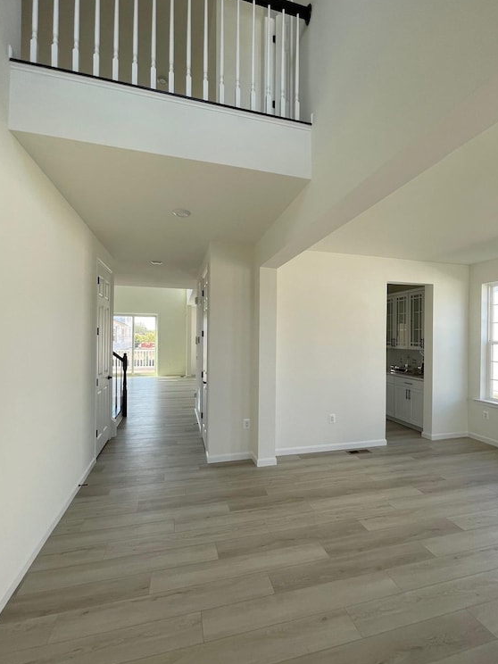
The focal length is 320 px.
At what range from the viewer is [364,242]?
3.70 metres

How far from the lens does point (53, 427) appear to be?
2468mm

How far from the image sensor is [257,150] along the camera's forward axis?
2.06m

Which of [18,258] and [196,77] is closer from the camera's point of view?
[18,258]

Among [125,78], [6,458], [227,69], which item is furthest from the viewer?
[125,78]

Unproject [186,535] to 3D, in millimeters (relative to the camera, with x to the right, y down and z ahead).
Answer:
(-467, 1527, 2346)

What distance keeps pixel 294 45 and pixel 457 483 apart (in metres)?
4.25

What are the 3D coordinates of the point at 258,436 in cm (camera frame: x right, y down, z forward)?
(12, 123, 366)

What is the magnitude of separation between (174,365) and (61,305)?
9.03 meters

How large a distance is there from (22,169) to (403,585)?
3.35 meters

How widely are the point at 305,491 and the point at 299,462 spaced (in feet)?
2.40

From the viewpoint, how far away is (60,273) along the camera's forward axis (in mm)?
2596

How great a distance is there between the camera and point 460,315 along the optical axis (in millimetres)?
4779

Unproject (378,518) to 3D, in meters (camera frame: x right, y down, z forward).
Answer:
(1.07, 1.54, 2.52)

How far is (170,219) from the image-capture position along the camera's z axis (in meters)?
3.04

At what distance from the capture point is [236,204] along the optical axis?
264 centimetres

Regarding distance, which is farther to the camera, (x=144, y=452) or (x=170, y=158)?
(x=144, y=452)

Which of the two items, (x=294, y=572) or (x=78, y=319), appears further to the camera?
(x=78, y=319)

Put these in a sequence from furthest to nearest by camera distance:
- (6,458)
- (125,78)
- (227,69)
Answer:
(125,78), (227,69), (6,458)

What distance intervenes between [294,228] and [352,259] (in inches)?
83.8

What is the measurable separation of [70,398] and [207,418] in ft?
5.07

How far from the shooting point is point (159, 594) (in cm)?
179

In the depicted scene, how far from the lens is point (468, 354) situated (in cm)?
479
